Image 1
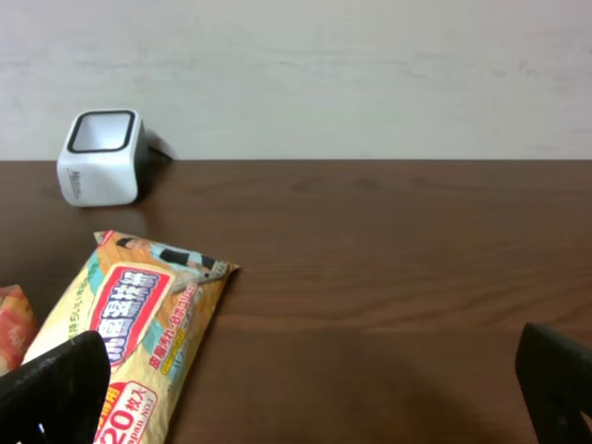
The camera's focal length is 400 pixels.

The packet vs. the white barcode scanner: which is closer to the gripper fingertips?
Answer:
The packet
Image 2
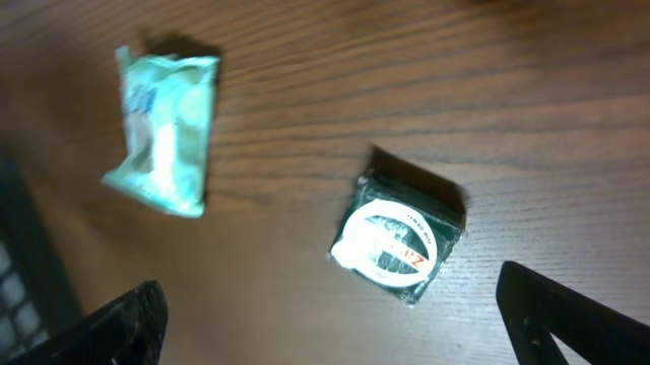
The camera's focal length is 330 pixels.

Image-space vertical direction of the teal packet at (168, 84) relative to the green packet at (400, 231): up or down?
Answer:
Up
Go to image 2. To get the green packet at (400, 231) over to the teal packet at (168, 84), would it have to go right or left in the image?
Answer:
Left
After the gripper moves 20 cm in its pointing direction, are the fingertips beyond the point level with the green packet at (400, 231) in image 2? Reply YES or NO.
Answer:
YES
